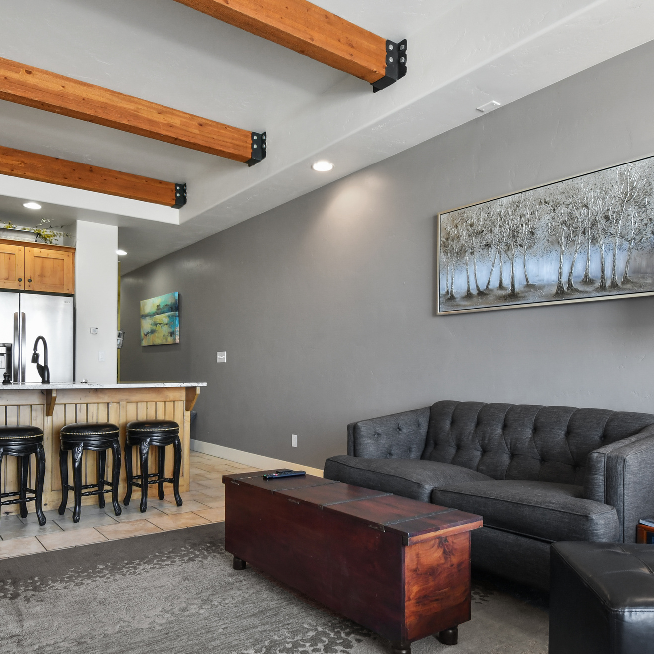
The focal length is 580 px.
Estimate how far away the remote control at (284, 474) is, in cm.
305.8
